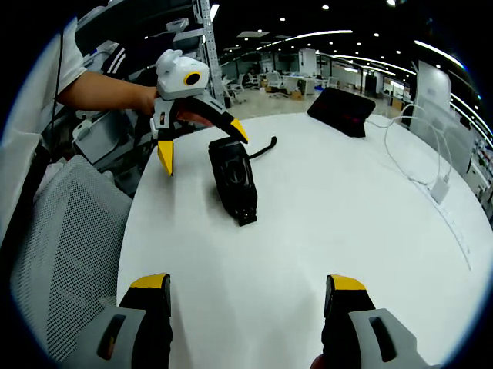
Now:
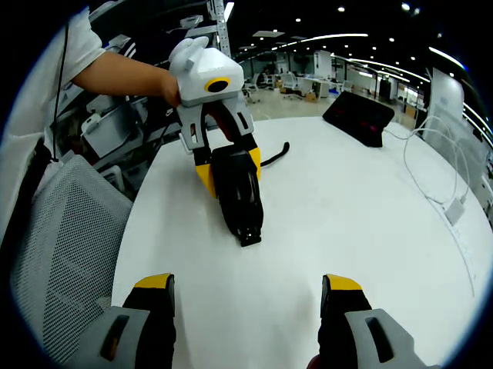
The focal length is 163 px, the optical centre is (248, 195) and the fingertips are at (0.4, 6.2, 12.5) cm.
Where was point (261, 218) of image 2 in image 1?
[255, 200]
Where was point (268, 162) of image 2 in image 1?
[257, 154]
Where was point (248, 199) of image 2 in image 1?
[243, 182]
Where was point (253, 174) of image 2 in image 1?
[246, 160]
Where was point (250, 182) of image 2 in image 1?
[245, 167]
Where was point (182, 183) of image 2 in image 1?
[178, 179]
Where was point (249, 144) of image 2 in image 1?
[240, 138]
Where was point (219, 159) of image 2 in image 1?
[214, 149]
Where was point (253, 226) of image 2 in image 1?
[249, 207]
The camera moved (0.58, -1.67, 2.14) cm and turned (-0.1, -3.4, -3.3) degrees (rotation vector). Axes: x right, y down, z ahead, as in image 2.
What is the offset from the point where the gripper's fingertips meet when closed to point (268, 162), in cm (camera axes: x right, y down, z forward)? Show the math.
Match in image 1: (257, 154)
Lens distortion: small
With the camera's turn undone = (257, 154) rotated by (0.1, 3.4, 3.3) degrees = (269, 154)
Disparity in y = 154 - 162 = -8 px, too small to triangulate
Depth ≈ 28.3 cm
Right of the camera = (x - centre x) × depth / focal length = (268 - 248) × 28.3 / 163 = 3.5 cm
Down from the camera = (y - centre y) × depth / focal length = (162 - 195) × 28.3 / 163 = -5.7 cm
From the fingertips = (right, down, depth) - fingertips = (3.5, -5.7, 28.3) - (0.4, 6.2, 12.5) = (3.1, -11.9, 15.8) cm
Between the fingers? no
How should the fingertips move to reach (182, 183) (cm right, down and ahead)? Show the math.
Match in image 1: (178, 179)
Lens distortion: small
With the camera's turn undone = (178, 179) rotated by (0.1, 3.4, 3.3) degrees = (190, 175)
Disparity in x = 190 - 182 = 8 px, too small to triangulate
Depth ≈ 28.3 cm
Right of the camera ≈ -12.3 cm
Down from the camera ≈ -2.3 cm
From the fingertips = (right, down, depth) - fingertips = (-12.3, -2.3, 28.3) - (0.4, 6.2, 12.5) = (-12.7, -8.5, 15.8) cm
Between the fingers? no
